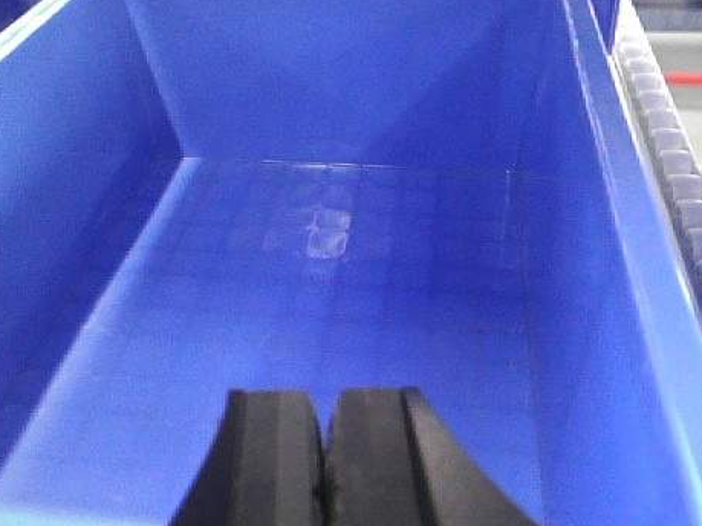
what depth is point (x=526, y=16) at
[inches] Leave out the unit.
21.7
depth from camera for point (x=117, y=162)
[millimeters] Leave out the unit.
580
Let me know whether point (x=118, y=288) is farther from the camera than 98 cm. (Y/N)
N
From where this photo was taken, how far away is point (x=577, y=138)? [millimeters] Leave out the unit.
390
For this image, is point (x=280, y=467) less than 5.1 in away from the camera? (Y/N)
Y
